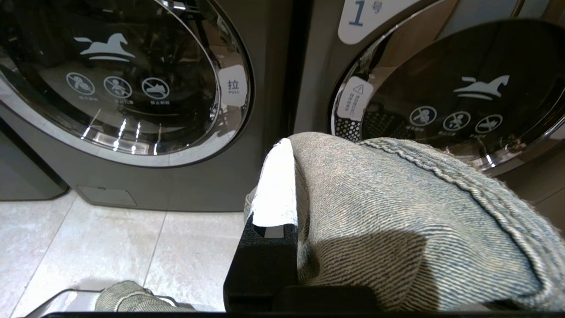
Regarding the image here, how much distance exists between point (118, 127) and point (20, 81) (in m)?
0.193

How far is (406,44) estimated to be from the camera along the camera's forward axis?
481 millimetres

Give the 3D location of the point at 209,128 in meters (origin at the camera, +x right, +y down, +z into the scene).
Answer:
(-0.176, -0.070, 0.685)

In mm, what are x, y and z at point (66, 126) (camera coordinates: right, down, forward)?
(-505, -72, 671)

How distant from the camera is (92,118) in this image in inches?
26.25

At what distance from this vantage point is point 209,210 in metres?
1.024

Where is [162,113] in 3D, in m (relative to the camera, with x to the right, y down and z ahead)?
(-0.274, -0.101, 0.656)

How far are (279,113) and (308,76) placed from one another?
5.80 inches

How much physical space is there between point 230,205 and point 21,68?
2.111 ft

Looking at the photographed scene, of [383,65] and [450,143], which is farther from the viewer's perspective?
[450,143]

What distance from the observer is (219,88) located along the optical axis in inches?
23.20

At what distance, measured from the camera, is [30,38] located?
0.513 meters

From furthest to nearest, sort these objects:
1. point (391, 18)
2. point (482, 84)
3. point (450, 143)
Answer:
1. point (450, 143)
2. point (482, 84)
3. point (391, 18)

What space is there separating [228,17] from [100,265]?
0.860 meters

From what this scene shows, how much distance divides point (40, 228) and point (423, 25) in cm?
122.3

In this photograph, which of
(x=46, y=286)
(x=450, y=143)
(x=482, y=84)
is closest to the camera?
(x=482, y=84)

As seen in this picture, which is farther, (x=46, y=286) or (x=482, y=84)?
(x=46, y=286)

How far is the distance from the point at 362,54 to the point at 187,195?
692 mm

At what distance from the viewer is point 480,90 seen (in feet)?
1.843

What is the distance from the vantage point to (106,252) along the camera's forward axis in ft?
3.040

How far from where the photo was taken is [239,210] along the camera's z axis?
1033mm

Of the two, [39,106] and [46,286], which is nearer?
[39,106]

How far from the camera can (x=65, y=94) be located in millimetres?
614
